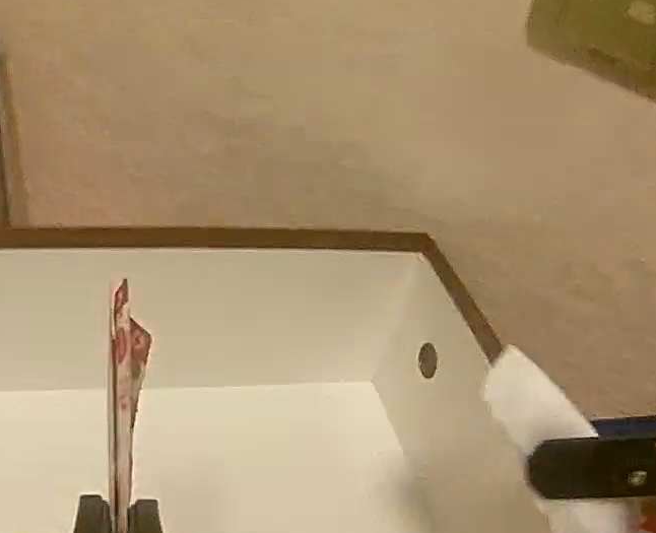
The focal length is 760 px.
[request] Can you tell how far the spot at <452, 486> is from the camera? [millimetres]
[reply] 396 mm
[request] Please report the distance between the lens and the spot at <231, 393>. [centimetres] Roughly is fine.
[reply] 45 cm
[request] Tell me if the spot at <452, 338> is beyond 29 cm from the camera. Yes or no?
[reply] yes
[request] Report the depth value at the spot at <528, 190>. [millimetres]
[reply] 417 mm
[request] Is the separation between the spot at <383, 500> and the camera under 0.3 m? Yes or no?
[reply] no
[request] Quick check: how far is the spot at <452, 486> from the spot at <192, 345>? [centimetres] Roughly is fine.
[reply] 17 cm
